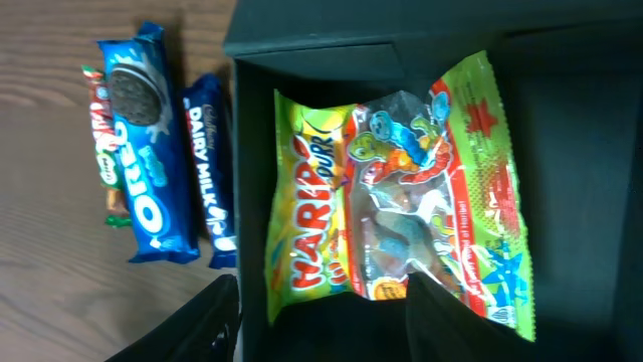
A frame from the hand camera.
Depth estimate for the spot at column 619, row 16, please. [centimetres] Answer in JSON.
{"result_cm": 11.2}

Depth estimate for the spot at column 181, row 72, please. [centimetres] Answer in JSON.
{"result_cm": 26.8}

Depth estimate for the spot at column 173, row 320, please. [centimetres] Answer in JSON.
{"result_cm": 6.6}

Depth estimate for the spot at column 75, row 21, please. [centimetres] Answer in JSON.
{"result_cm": 30.4}

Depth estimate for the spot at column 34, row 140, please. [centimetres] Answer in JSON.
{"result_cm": 34.4}

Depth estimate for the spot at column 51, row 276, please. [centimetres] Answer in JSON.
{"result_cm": 36.3}

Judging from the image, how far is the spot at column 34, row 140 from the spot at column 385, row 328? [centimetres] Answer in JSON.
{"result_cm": 39.6}

